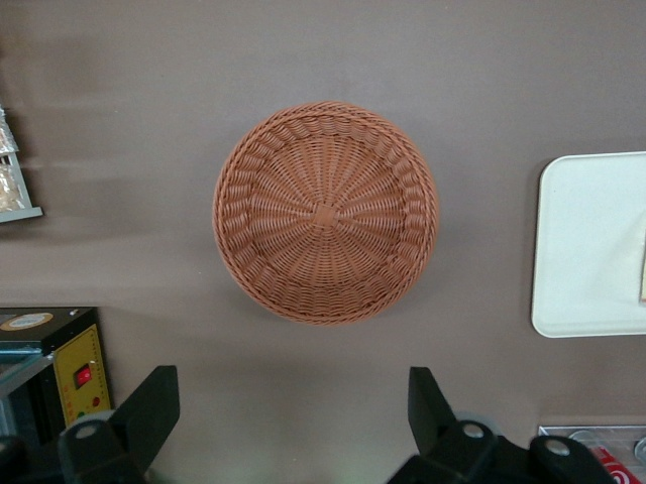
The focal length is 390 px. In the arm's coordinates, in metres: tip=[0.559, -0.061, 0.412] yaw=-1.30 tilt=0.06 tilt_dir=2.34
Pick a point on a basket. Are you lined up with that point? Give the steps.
Basket: at (325, 212)
Spot straight below the gripper: (330, 229)
Gap right in the image ~ -0.007 m
Gap up in the image ~ 0.025 m
Image right, in the arm's axes = (cos(yaw), sin(yaw)) = (cos(-1.30), sin(-1.30)) = (0.267, -0.964)
Image up, in the arm's axes = (-sin(yaw), cos(yaw)) = (0.964, 0.267)
Move = gap right * image right + gap up * image up = -0.007 * (0.267, -0.964) + 0.025 * (0.964, 0.267) = (0.022, 0.013) m
New position = tip + move = (0.559, -0.061) + (0.022, 0.013) = (0.581, -0.048) m
Distance to move = sqrt(0.022**2 + 0.013**2) = 0.026 m
Lined up (within 0.02 m)? 0.026 >= 0.02, so no
